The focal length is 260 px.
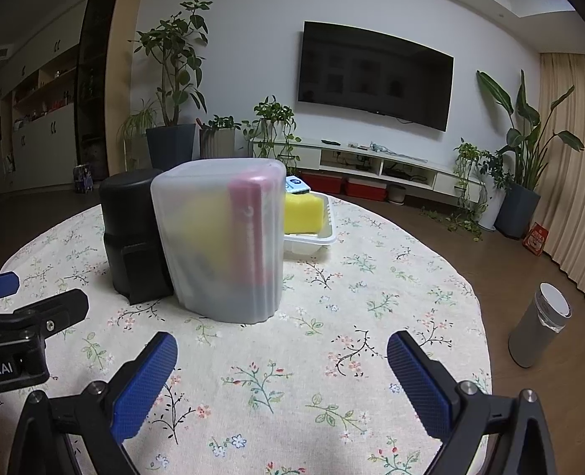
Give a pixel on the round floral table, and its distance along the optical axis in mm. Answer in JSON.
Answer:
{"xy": [322, 388], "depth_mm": 158}

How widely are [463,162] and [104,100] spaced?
125.37 inches

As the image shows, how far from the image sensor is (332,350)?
0.627ft

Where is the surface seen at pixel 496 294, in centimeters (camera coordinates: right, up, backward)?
(112.9, -27.6, -105.4)

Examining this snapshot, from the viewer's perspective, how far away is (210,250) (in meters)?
0.181

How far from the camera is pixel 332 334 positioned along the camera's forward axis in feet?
0.677

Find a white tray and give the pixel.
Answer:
(314, 238)

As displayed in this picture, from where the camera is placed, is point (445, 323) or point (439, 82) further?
point (439, 82)

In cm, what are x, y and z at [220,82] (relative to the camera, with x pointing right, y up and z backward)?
(-58.4, 132.7, -183.5)

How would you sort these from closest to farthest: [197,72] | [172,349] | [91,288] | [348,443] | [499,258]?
1. [172,349]
2. [348,443]
3. [91,288]
4. [499,258]
5. [197,72]

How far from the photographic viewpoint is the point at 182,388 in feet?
0.472

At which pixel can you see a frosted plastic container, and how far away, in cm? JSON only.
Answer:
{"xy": [224, 244], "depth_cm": 17.9}

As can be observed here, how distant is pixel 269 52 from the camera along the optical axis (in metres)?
1.740

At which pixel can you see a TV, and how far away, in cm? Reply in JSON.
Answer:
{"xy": [376, 75], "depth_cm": 173.6}

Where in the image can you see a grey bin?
(540, 330)

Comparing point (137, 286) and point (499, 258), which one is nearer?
point (137, 286)

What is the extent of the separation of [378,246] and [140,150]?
7.977ft

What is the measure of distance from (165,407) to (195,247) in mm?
119

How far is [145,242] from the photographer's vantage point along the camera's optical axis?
0.200 m

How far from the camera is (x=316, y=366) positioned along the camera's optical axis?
0.576 feet

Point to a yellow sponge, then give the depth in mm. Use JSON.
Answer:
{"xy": [305, 213], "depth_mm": 350}

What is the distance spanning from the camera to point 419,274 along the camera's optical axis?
30.3cm

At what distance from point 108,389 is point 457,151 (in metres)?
2.625
